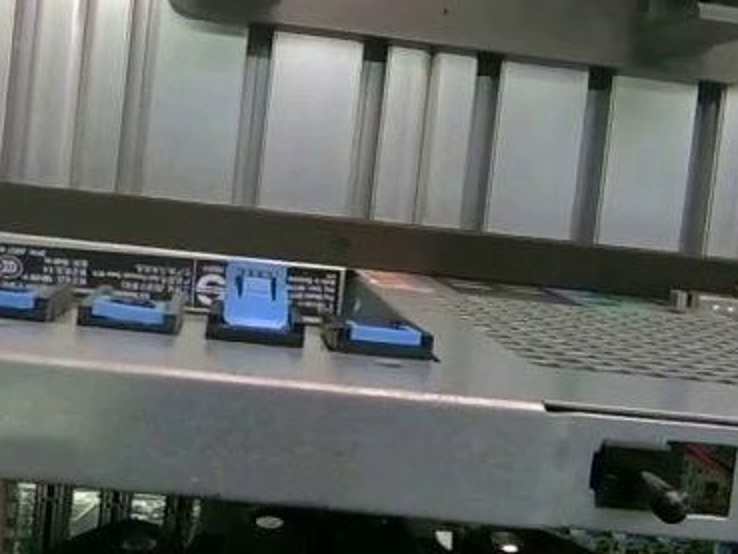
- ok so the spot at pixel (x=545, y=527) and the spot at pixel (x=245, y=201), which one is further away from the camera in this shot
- the spot at pixel (x=245, y=201)
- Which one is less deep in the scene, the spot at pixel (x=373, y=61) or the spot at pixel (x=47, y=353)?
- the spot at pixel (x=47, y=353)
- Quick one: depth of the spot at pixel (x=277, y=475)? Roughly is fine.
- 10 centimeters
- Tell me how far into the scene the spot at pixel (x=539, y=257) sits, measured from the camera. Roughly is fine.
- 27 centimeters
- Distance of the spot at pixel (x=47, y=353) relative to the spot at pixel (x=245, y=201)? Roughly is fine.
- 17 centimeters
